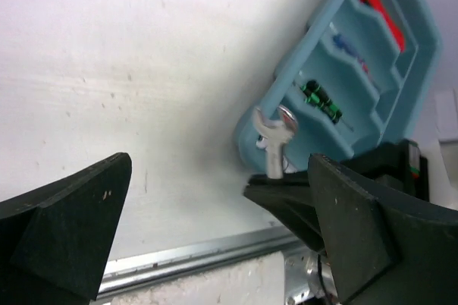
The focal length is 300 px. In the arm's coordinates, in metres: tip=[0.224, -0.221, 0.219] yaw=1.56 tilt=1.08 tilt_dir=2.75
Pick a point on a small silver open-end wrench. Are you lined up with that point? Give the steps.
Small silver open-end wrench: pixel (279, 132)
Going straight down, the gripper lands at: (109, 153)
Error right in the image ≈ 0.107 m
Error up in the image ≈ 0.019 m
Image right, in the arm's axes = (cos(yaw), sin(yaw)) = (cos(1.56), sin(1.56)) = (0.011, 1.000)
Image up, in the arm's axes = (-sin(yaw), cos(yaw)) = (-1.000, 0.011)
Move = error right * image right + error up * image up = 0.107 * (0.011, 1.000) + 0.019 * (-1.000, 0.011) = (-0.018, 0.107) m
New position = tip + move = (0.224, -0.221) + (-0.018, 0.107) = (0.206, -0.114) m
Distance to move = sqrt((-0.018)^2 + 0.107^2) = 0.109 m
Lined up (within 0.02 m)? 0.109 >= 0.02, so no
